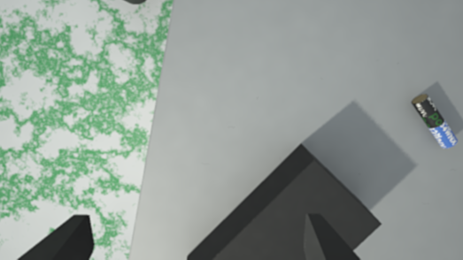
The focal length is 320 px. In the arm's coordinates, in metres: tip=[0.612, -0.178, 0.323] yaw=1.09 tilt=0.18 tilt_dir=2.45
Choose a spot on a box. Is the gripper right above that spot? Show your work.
Box: at (284, 212)
Spot straight below the gripper: (215, 99)
Gap right in the image ≈ 0.069 m
Gap up in the image ≈ -0.105 m
Image right, in the arm's axes = (cos(yaw), sin(yaw)) = (cos(1.09), sin(1.09)) = (0.462, 0.887)
Image up, in the arm's axes = (-sin(yaw), cos(yaw)) = (-0.887, 0.462)
Move = gap right * image right + gap up * image up = 0.069 * (0.462, 0.887) + (-0.105) * (-0.887, 0.462) = (0.125, 0.013) m
New position = tip + move = (0.612, -0.178) + (0.125, 0.013) = (0.737, -0.165) m
Distance to move = sqrt(0.125^2 + 0.013^2) = 0.126 m
Lined up (within 0.02 m)? 0.126 >= 0.02, so no
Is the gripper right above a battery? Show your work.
Battery: at (434, 121)
Spot straight below the gripper: (215, 99)
Gap right in the image ≈ 0.241 m
Gap up in the image ≈ -0.022 m
Image right, in the arm's axes = (cos(yaw), sin(yaw)) = (cos(1.09), sin(1.09)) = (0.462, 0.887)
Image up, in the arm's axes = (-sin(yaw), cos(yaw)) = (-0.887, 0.462)
Move = gap right * image right + gap up * image up = 0.241 * (0.462, 0.887) + (-0.022) * (-0.887, 0.462) = (0.131, 0.204) m
New position = tip + move = (0.612, -0.178) + (0.131, 0.204) = (0.743, 0.026) m
Distance to move = sqrt(0.131^2 + 0.204^2) = 0.242 m
Lined up (within 0.02 m)? 0.242 >= 0.02, so no
